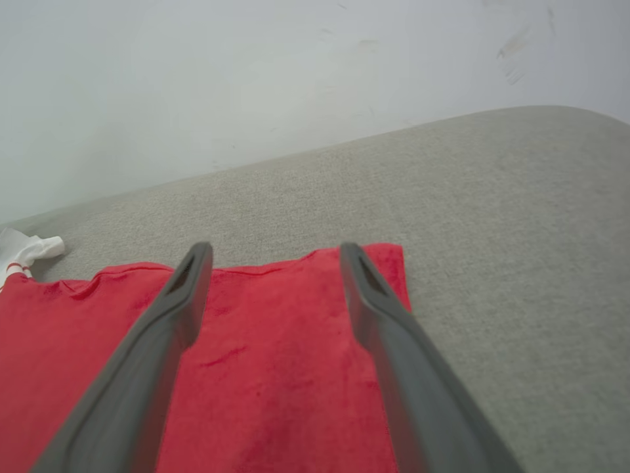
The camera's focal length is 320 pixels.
* **distance from the spot at pixel (123, 219) to the spot at pixel (374, 412) (cm):** 29.3
* **depth reading for the spot at pixel (223, 252) (cm):** 23.0
* **depth at the spot at pixel (123, 219) (cm):** 30.5
* **viewer distance to the spot at pixel (151, 112) (cm):** 47.2
